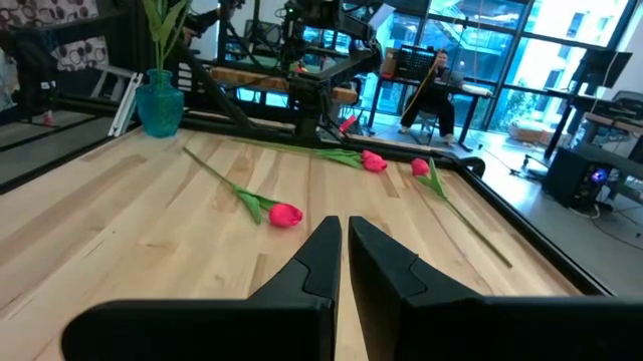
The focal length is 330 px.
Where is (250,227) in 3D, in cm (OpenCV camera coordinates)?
(-8.7, 6.0, 41.7)

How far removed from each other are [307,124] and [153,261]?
478mm

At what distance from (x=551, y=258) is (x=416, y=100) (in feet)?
10.903

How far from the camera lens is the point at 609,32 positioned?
11.699ft

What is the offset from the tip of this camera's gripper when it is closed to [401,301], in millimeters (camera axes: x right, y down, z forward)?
(5, 4, -48)

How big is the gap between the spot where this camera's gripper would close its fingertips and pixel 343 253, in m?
0.286

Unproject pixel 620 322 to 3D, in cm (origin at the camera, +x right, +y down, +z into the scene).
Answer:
(3.3, 1.6, 3.5)

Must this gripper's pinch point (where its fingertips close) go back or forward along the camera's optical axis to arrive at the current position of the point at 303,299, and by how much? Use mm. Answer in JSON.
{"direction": "back", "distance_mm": 52}

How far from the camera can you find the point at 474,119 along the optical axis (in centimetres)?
397.4

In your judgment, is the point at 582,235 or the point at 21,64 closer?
the point at 21,64

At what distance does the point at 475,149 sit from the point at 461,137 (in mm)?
208

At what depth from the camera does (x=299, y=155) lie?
0.695 m

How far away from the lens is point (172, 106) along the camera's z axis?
25.48 inches

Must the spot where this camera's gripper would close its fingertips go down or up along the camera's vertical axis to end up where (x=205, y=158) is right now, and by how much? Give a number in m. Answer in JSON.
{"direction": "up", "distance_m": 0.058}

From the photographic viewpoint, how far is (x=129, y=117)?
660 millimetres

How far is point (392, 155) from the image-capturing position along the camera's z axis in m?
0.769

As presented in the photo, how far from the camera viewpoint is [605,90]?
3.205 m

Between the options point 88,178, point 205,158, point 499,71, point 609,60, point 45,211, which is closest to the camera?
point 45,211

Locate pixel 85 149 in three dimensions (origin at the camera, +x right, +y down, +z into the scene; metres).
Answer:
(-0.399, -0.052, 0.555)

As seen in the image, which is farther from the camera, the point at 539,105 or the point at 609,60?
the point at 539,105

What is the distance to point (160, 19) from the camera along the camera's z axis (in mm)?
541

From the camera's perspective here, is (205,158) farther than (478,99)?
No

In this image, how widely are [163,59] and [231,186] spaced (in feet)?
0.967

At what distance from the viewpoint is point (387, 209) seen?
0.527m

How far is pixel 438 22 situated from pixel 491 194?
3625 mm

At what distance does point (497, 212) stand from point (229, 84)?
1450mm

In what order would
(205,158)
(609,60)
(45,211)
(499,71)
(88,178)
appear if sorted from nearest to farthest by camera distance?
(45,211), (88,178), (205,158), (609,60), (499,71)
